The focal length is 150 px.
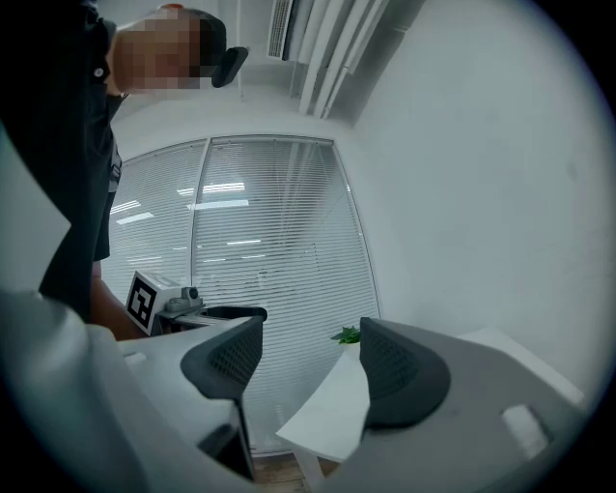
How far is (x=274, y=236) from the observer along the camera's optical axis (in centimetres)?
87.0

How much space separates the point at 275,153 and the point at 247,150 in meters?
0.234

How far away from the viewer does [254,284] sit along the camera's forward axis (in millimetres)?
765

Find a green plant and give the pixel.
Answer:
[348, 333]

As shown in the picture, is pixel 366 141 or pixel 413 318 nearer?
pixel 413 318

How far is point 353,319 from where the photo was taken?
82.8 centimetres

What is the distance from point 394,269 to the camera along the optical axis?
0.875 metres

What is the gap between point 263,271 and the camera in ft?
2.617

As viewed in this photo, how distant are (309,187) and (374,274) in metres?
0.775

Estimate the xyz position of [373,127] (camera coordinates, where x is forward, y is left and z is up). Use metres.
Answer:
(1.042, -0.591, 1.083)

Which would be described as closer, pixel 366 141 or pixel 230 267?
pixel 230 267

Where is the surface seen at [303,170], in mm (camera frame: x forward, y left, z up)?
(1069, 34, 595)

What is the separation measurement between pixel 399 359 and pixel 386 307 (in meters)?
1.050

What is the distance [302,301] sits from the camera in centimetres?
79.6

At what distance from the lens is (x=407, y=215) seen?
2.658ft

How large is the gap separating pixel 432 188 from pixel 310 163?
0.896 metres

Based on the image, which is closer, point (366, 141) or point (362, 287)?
point (362, 287)

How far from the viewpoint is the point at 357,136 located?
128.2 cm
